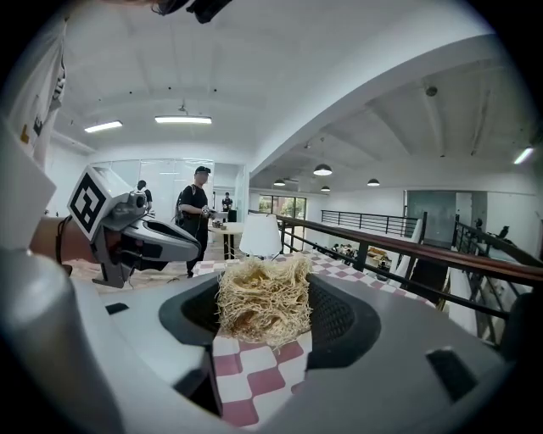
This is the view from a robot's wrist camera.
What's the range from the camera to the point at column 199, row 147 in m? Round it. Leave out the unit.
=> 3.1
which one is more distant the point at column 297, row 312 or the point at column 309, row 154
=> point at column 309, row 154
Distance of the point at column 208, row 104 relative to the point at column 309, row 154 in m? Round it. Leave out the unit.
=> 3.9
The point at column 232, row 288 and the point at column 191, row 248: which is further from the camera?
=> point at column 191, row 248
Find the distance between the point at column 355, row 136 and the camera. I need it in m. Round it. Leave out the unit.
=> 3.2
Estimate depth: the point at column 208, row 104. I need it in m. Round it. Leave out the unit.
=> 2.4
